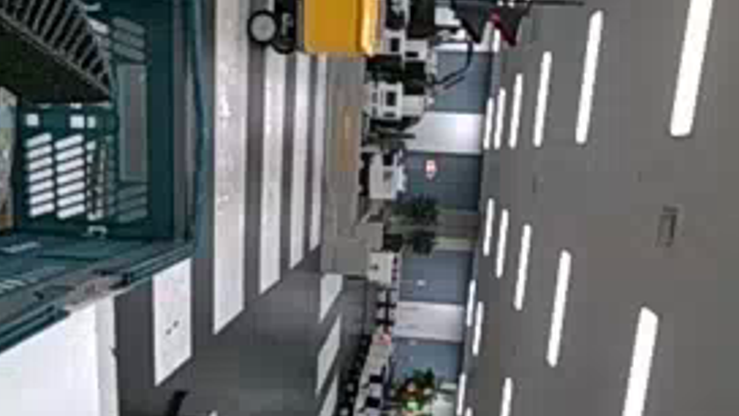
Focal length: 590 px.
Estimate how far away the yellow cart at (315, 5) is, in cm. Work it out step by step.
Actual span ~ 60.4 cm
Edge pixels: (275, 5), (379, 5)
Span in pixels = 379 - 275 = 104 px
Distance = focal length * actual span / span in pixels = 590 * 60.4 / 104 = 342.7 cm
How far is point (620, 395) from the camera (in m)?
4.376
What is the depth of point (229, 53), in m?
3.125
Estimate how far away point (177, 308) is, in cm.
274.9
